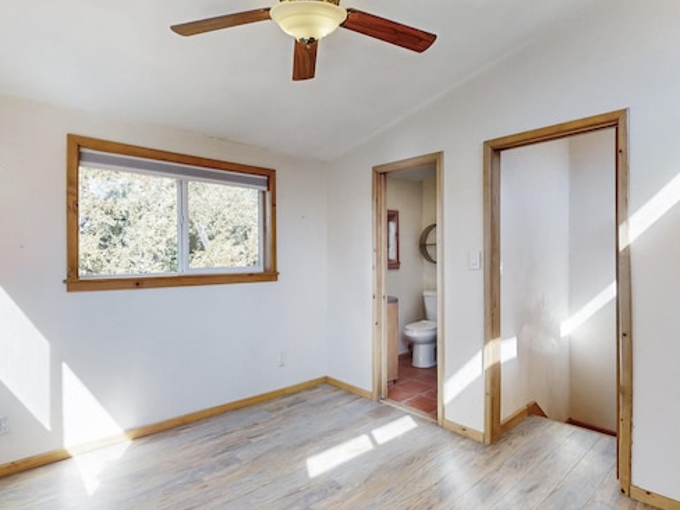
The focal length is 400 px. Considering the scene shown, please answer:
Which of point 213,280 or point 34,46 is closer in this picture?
point 34,46

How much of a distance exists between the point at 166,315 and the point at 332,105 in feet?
6.42

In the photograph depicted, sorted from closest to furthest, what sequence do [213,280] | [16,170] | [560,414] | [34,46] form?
[34,46] < [16,170] < [213,280] < [560,414]

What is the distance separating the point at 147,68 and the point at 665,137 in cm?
277

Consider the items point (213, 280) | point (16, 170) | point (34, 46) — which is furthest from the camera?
point (213, 280)

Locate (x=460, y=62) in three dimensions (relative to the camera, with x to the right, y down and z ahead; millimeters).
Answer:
(776, -1249, 2647)

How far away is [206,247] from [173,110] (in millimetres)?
1044

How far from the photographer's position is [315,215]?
3886 mm

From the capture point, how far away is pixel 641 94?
2.15 m

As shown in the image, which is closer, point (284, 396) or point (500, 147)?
point (500, 147)

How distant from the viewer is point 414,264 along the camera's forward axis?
5189 millimetres

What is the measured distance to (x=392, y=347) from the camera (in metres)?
3.99

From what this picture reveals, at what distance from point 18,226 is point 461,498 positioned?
9.59 ft

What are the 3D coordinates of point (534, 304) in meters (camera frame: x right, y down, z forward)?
(1.57, 0.40, 3.33)

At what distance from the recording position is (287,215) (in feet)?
12.0

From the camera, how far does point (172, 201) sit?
300 cm

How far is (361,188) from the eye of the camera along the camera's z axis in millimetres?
3621

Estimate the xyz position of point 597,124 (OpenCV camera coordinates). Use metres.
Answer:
(1.44, -0.73, 2.32)

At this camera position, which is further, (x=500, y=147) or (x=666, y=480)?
(x=500, y=147)

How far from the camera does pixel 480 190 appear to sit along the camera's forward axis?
279cm

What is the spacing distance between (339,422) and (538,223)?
2262mm

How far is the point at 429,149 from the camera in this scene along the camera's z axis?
3.09 m

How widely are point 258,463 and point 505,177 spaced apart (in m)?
2.56
